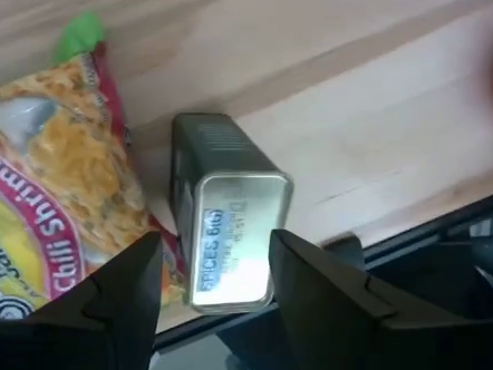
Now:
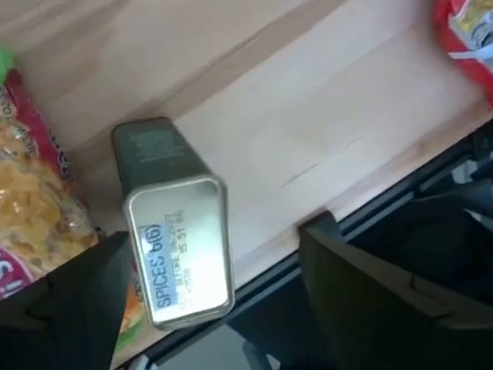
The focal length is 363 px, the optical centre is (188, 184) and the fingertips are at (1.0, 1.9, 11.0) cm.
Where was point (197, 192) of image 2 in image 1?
[264, 187]
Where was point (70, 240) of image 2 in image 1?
[123, 212]
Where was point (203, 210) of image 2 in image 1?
[266, 205]
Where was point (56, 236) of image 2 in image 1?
[111, 206]
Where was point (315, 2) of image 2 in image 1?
[391, 32]
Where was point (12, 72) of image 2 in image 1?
[100, 45]
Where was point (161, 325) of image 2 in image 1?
[197, 308]
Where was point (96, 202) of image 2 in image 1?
[144, 182]
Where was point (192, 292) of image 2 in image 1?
[233, 282]
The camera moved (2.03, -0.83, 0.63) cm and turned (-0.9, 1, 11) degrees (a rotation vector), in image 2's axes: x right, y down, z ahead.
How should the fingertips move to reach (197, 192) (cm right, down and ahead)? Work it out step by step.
Same point in image 1: (264, 187)
Lens distortion: small
Corrected for the turn = (264, 187) rotated by (0.9, -1, -11) degrees = (256, 167)
Parallax in x = 256 - 197 = 59 px
Pixels from centre = 256 - 188 = 68 px
Depth = (focal length · move right - pixels from centre · move ahead) / parallax = (363 · 2.03 - 68 · 0.63) / 59 = (736.89 - 42.84) / 59 = 694.05 / 59 = 11.8 cm
Right of the camera = (x - centre x) · depth / focal length = (197 - 188) · 11.8 / 363 = 0.3 cm
Down from the camera = (y - centre y) · depth / focal length = (192 - 184) · 11.8 / 363 = 0.3 cm
From the fingertips = (right, down, depth) - fingertips = (0.3, 0.3, 11.8) - (1.0, 1.9, 11.0) = (-0.7, -1.6, 0.8) cm
Would closing now pinch that exact spot? maybe
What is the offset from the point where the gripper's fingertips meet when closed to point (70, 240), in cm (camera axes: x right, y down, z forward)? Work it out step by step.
Same point in image 1: (123, 212)
Lens distortion: small
Corrected for the turn = (123, 212) rotated by (0.9, -1, -11) degrees = (123, 219)
Parallax in x = 123 - 70 = 53 px
Pixels from centre = 123 - 188 = -65 px
Depth = (focal length · move right - pixels from centre · move ahead) / parallax = (363 · 2.03 - (-65) · 0.63) / 53 = (736.89 - (-40.95)) / 53 = 777.84 / 53 = 14.7 cm
Right of the camera = (x - centre x) · depth / focal length = (70 - 188) · 14.7 / 363 = -4.8 cm
Down from the camera = (y - centre y) · depth / focal length = (240 - 184) · 14.7 / 363 = 2.3 cm
From the fingertips = (right, down, depth) - fingertips = (-4.8, 2.3, 14.7) - (1.0, 1.9, 11.0) = (-5.8, 0.4, 3.7) cm
Would closing now pinch that exact spot? no
